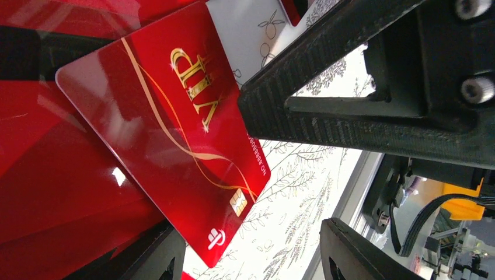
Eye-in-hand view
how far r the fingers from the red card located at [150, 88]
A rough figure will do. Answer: 6 centimetres
